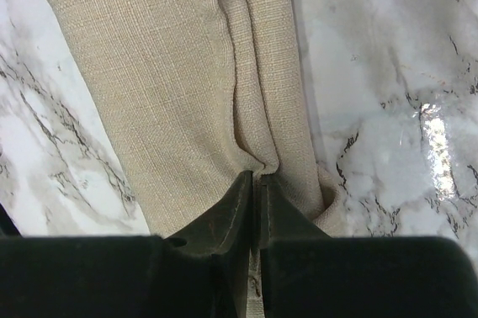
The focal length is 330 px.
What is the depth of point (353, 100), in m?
0.131
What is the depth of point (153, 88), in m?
0.130
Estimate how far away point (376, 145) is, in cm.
13.6
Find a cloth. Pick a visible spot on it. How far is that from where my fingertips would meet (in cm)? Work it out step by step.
Where the fingertips would meet: at (258, 180), depth: about 14.9 cm
Cloth: at (177, 21), depth: about 11.9 cm
Forward = object depth - fingertip depth = 11.9 - 14.9 = -3.0 cm
Right of the fingertips: about -2.8 cm
Down from the fingertips: about -6.1 cm
Distance = sqrt(forward^2 + right^2 + down^2) = sqrt((-3.0)^2 + (-2.8)^2 + (-6.1)^2) = 7.4 cm
